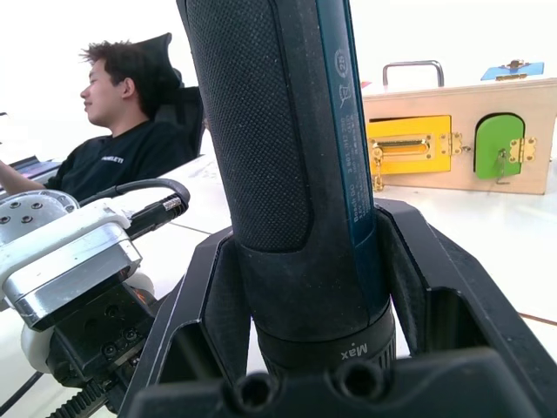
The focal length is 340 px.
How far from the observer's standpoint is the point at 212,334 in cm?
6.4

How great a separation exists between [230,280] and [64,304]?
0.085 metres

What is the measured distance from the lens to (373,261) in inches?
3.12

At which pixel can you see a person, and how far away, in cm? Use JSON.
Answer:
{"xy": [123, 143], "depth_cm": 98.2}

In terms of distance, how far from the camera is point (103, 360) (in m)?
0.143

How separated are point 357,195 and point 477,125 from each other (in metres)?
0.382

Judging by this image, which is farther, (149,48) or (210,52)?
(149,48)

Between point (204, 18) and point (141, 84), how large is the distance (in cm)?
104.6

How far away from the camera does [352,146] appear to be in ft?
0.229

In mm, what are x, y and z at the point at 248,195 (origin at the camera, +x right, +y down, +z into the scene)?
(-7, -3, 73)

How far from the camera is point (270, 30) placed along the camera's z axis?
0.060 metres

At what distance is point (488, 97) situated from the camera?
36.5 cm

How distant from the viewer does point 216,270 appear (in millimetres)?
75

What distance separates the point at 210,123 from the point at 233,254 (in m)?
0.033

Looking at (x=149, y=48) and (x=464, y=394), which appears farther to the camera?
(x=149, y=48)

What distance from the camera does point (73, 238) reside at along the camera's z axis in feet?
0.447

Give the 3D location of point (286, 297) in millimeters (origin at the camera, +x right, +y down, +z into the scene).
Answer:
(2, 20, 78)

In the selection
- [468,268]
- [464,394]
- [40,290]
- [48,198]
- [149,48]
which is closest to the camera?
[464,394]
